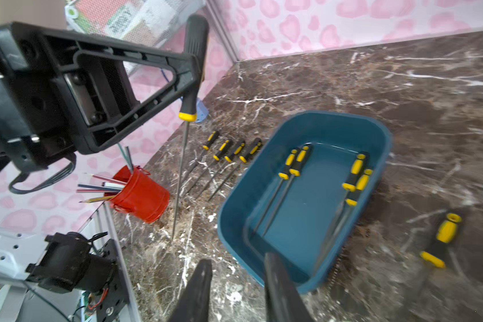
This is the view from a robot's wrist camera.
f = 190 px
### With respect to the gripper, is the file located at (195, 41) located on the left or on the right?
left

### Tell me whether the jaws would still fall short of the file located at (195, 41) once pushed 20 centimeters along their axis.
no

### on the wrist cam picture how far up or down is the file located at (195, 41) from where the fingers aim
Report lengths in centimeters.
up by 9.6

